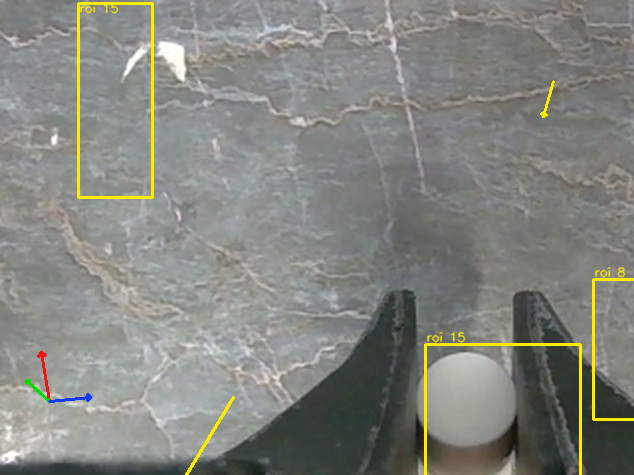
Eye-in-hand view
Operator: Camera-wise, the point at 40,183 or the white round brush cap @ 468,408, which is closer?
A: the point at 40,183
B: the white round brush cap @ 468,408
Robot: B
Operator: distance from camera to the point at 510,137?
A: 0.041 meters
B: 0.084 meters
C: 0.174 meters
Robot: C
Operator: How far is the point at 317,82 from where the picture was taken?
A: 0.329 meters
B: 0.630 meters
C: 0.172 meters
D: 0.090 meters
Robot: C
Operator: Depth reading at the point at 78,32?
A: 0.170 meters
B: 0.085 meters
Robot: A
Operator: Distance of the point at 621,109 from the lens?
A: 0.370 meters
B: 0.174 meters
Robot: B
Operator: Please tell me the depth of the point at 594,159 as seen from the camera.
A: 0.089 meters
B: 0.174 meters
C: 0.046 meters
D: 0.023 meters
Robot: B
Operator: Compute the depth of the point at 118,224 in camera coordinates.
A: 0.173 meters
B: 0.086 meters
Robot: A
